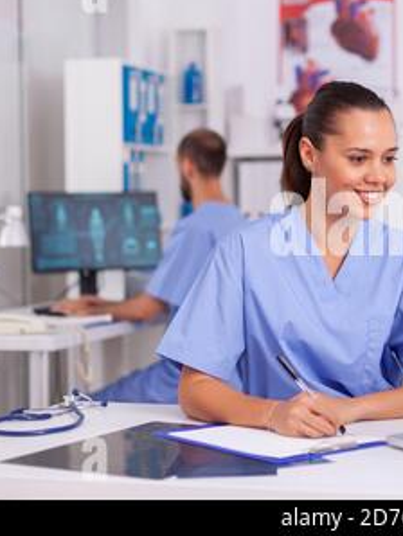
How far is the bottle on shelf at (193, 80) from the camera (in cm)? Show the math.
Opposite edges: (193, 61), (193, 104)
Physical span ≈ 18.4 cm
Span in the image = 104 - 61 = 43 px
Focal length ≈ 1120 px
Distance = focal length · physical span / span in the image = 1120 · 18.4 / 43 = 479.3 cm
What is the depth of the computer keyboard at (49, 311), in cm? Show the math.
Opposite edges: (33, 311), (66, 314)
Physical span ≈ 11.0 cm
Span in the image = √((66 - 33)² + (314 - 311)²) = 33 px
Distance = focal length · physical span / span in the image = 1120 · 11.0 / 33 = 373.3 cm
